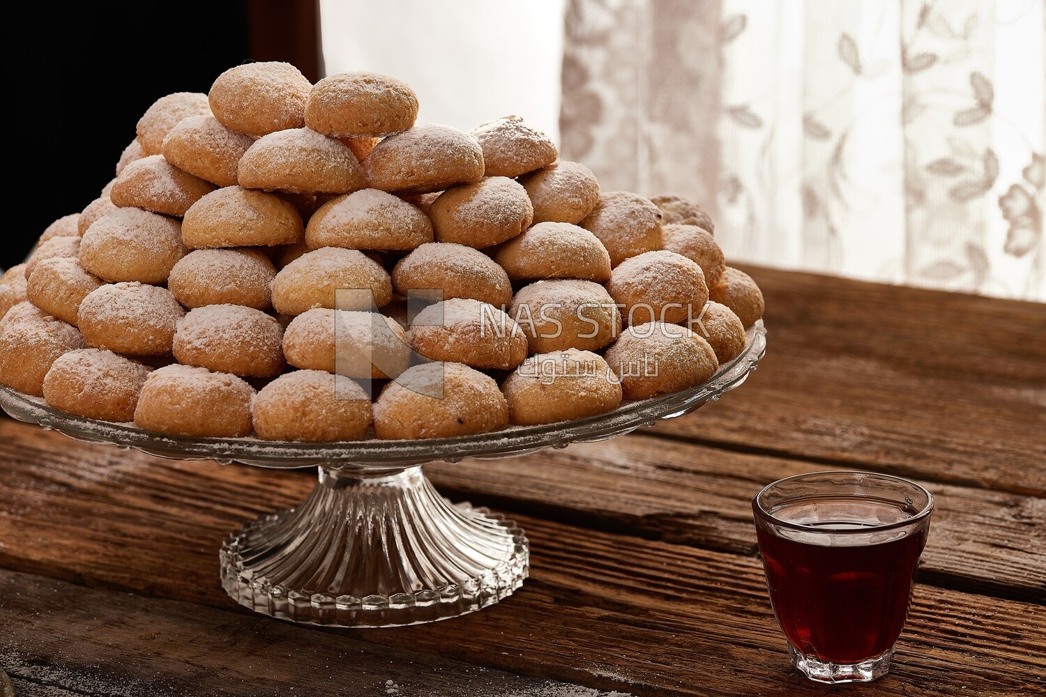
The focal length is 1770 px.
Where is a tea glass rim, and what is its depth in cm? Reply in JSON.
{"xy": [844, 532], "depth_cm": 61.2}
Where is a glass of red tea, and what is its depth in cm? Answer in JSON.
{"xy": [842, 567], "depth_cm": 62.2}
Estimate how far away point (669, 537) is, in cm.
77.1
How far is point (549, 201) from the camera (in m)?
0.723
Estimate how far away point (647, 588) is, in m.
0.723
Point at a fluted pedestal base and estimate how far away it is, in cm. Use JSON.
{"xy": [374, 554], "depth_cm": 73.6}
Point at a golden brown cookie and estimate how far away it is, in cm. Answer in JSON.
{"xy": [439, 403], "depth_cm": 64.2}
